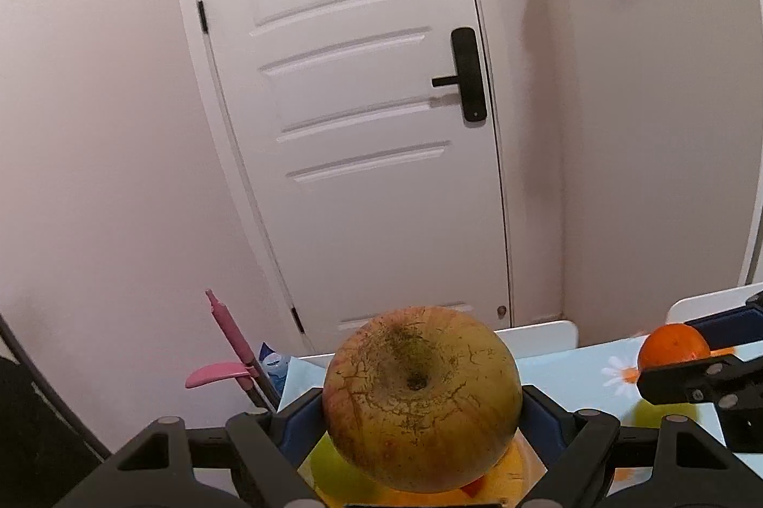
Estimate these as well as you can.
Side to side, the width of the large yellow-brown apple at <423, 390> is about 64 millimeters.
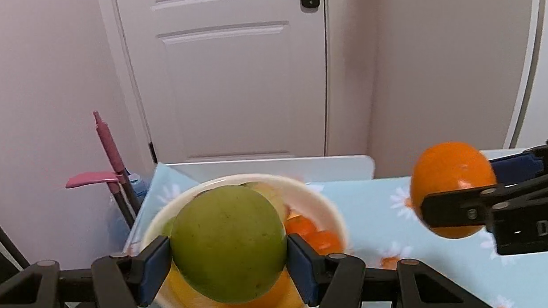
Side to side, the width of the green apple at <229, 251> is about 48 millimeters.
